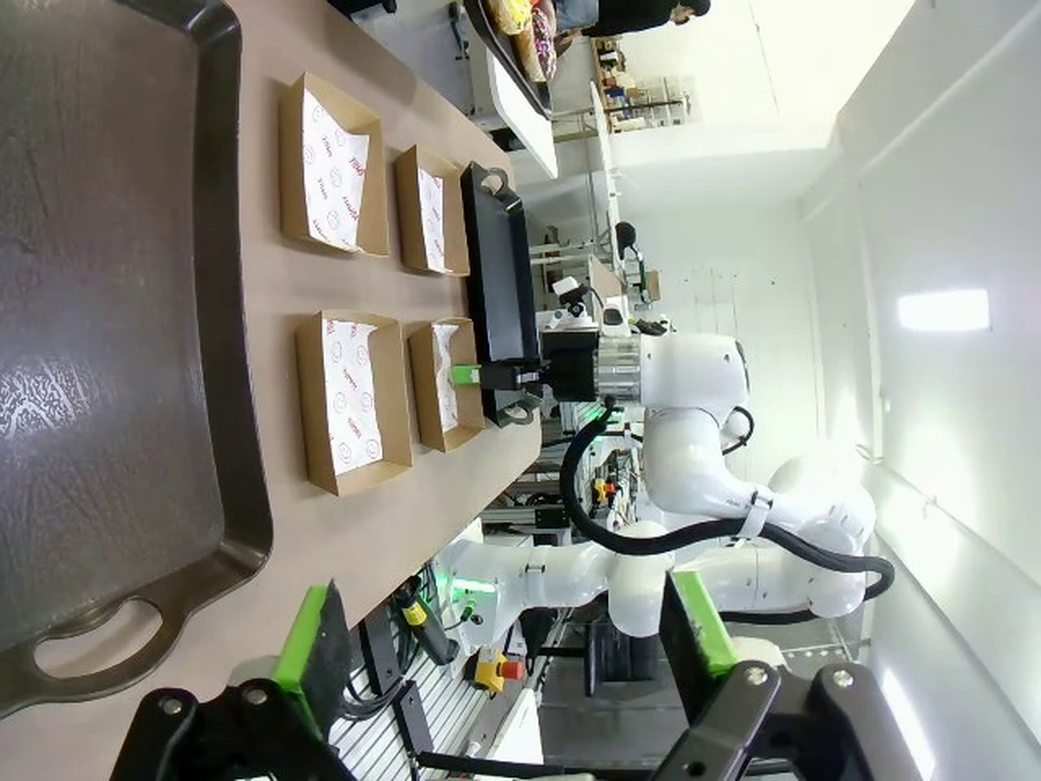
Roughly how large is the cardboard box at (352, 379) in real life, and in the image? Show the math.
Actual span ≈ 15.7 cm
Opposite edges: (346, 310), (362, 490)
Span in the image = sqrt((362 - 346)^2 + (490 - 310)^2) = 181 px
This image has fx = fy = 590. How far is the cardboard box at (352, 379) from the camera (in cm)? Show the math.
Distance = focal length * actual span / span in the image = 590 * 15.7 / 181 = 51.2 cm
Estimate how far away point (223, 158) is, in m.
0.32
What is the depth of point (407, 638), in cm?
84.1
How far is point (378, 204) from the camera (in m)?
0.53
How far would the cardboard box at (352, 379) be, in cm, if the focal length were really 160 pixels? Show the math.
Distance = focal length * actual span / span in the image = 160 * 15.7 / 181 = 13.9 cm
